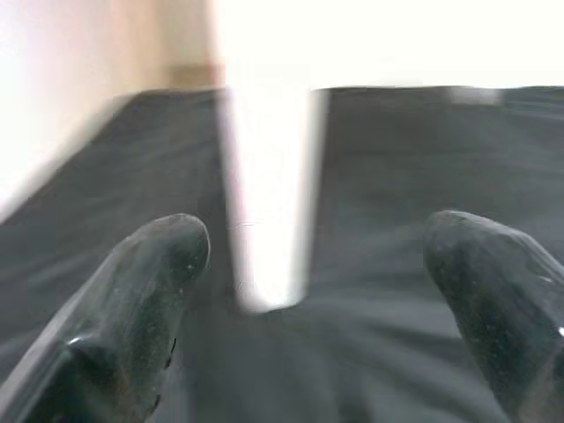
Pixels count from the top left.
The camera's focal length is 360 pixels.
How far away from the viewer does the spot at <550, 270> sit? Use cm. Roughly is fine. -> 6
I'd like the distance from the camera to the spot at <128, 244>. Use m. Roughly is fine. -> 0.07
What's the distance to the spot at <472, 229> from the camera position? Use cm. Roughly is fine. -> 8
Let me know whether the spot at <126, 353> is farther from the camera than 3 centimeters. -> Yes.
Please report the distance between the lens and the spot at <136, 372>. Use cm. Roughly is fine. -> 6
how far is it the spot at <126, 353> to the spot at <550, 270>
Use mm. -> 75
